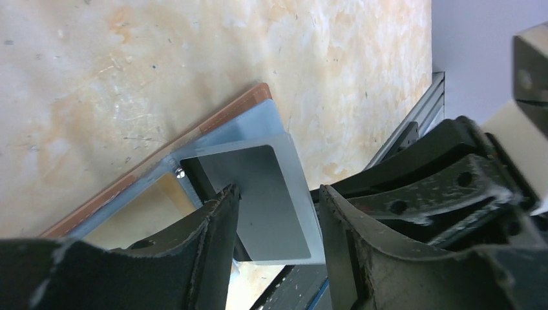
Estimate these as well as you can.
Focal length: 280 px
- The spot at pixel (x=425, y=94) — depth? Answer in a sentence.
- The range from the camera to the spot at pixel (x=425, y=94) is 51.1 cm.
- The spot at pixel (x=449, y=243) is how far from the spot at pixel (x=347, y=190)? Answer in a sentence.
- The straight-line distance between the spot at pixel (x=347, y=190) and the spot at pixel (x=449, y=243) is 5.8 cm.
- Taking 10 cm as the threshold, is the spot at pixel (x=273, y=226) beyond it from the camera? (yes/no)
- Yes
- Along the viewing direction, how far away is the spot at pixel (x=449, y=243)? Answer in a sentence.
- Looking through the camera, the spot at pixel (x=449, y=243) is about 14.2 cm away.
- What distance separates the spot at pixel (x=347, y=190) from the camera? Answer in a sentence.
- The distance between the lens and the spot at pixel (x=347, y=190) is 16.4 cm.
- Find the distance between the spot at pixel (x=132, y=67) and the camera. Answer in a sentence.
- From the lens, the spot at pixel (x=132, y=67) is about 13.2 cm away.
- If I'm looking through this camera, how far away is the spot at pixel (x=463, y=234)? Answer in a sentence.
- The estimated depth of the spot at pixel (x=463, y=234) from the camera is 13.5 cm.
